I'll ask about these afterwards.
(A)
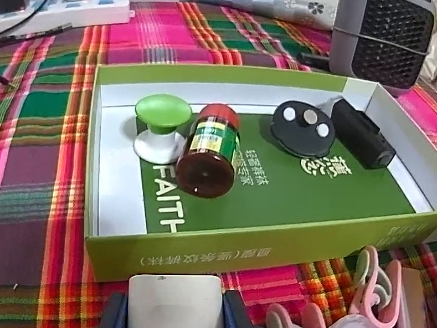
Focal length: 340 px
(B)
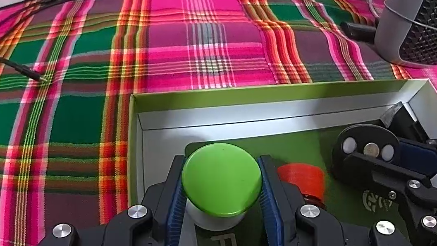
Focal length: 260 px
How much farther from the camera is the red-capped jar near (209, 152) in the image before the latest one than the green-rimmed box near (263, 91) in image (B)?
2.7 centimetres
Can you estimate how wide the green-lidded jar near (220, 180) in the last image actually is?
around 3.3 centimetres
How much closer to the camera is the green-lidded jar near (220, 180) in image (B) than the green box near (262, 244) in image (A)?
4.4 centimetres
